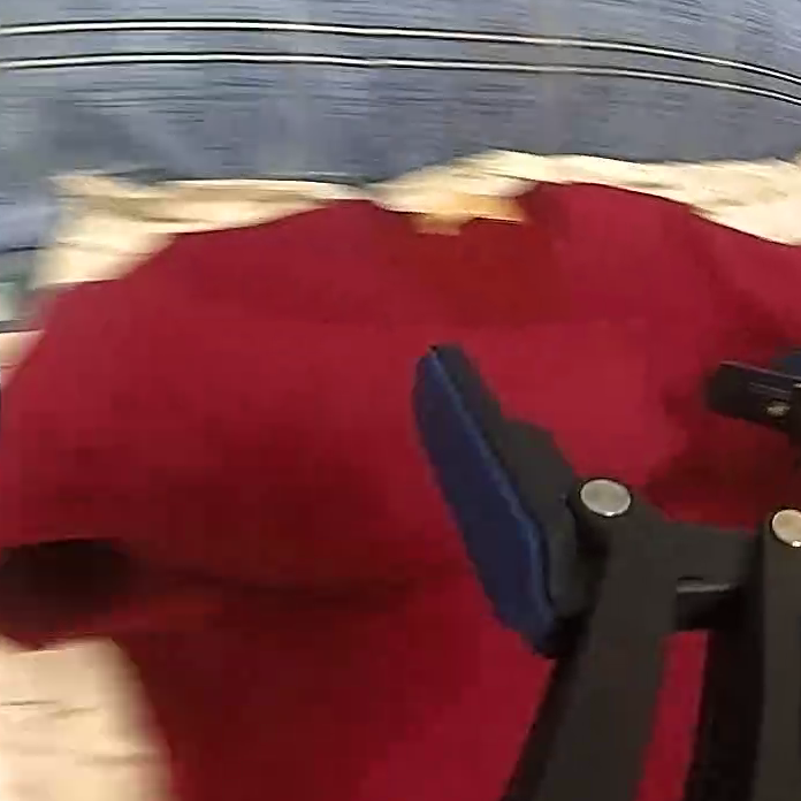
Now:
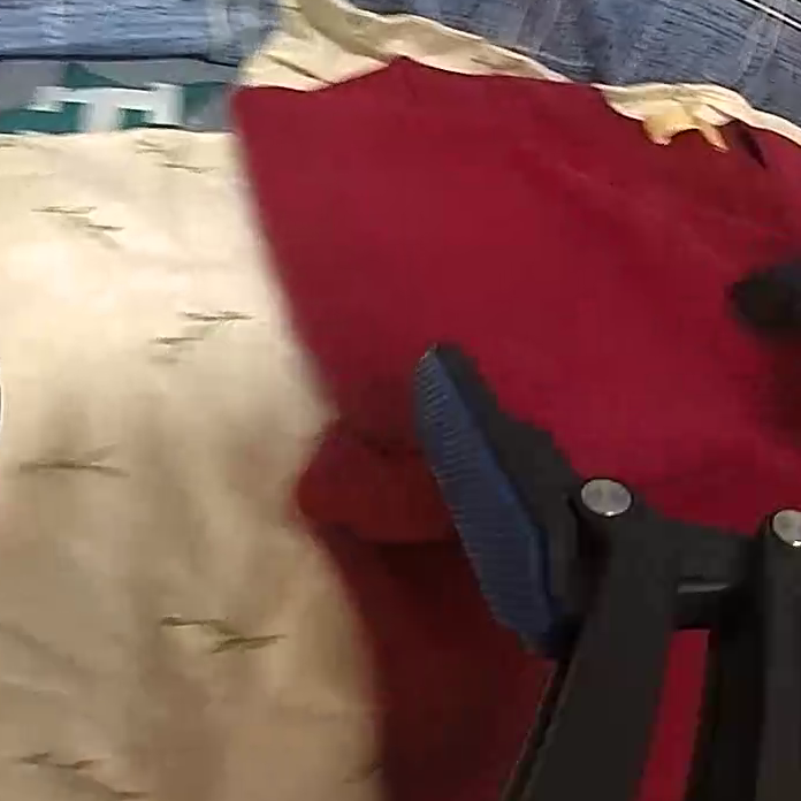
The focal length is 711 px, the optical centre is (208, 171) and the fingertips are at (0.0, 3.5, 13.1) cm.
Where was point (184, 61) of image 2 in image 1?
[6, 255]
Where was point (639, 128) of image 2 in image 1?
[423, 224]
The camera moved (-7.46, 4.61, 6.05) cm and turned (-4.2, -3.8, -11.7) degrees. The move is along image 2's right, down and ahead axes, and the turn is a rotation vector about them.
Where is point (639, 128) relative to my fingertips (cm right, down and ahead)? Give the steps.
In image 1: (423, 224)
Lens distortion: too large to triangulate
Depth ~ 27.8 cm
Right of the camera ~ 19.5 cm
Down from the camera ~ -1.9 cm
Offset = (right, down, depth) - fingertips = (19.5, -1.9, 27.8) - (0.0, 3.5, 13.1) = (19.5, -5.4, 14.7) cm
Between the fingers? no
